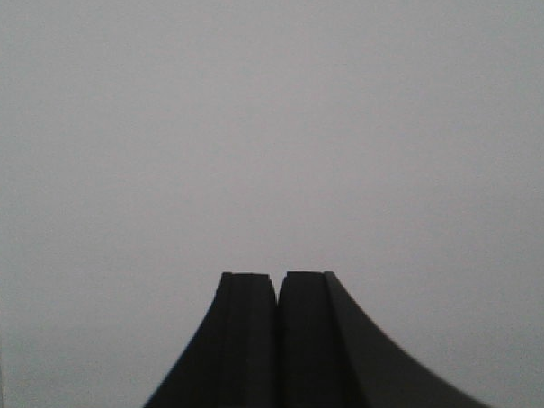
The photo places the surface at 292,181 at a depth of 73.3 centimetres.
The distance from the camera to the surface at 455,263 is 75.3 centimetres.
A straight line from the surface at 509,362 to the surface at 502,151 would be 36.3 centimetres long.
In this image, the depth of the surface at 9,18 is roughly 69.2 centimetres.
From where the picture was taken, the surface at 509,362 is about 77.7 centimetres away.
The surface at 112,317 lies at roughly 76.6 centimetres from the camera.
